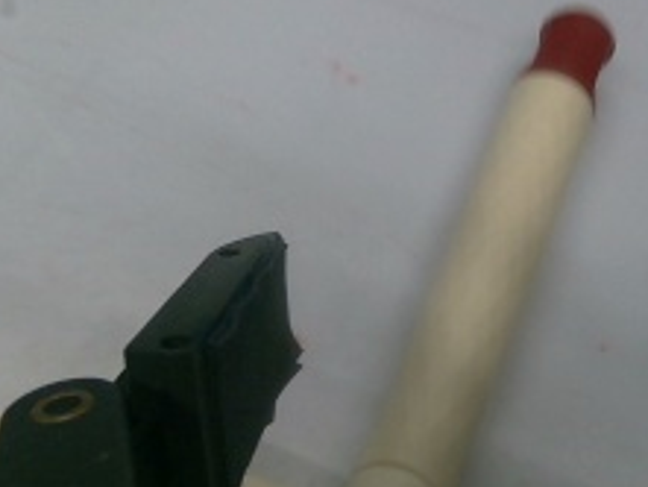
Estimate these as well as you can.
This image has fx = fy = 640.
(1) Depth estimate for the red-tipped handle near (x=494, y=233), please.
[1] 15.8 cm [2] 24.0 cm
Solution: 1
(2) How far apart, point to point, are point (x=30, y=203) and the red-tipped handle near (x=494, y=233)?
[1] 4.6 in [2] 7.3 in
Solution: 1
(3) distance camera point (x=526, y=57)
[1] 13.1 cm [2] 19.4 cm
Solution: 2
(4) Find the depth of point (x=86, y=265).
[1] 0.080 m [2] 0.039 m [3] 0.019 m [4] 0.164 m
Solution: 4
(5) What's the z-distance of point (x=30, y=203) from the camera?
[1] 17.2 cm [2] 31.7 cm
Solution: 1
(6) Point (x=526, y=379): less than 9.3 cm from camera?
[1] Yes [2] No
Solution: 2
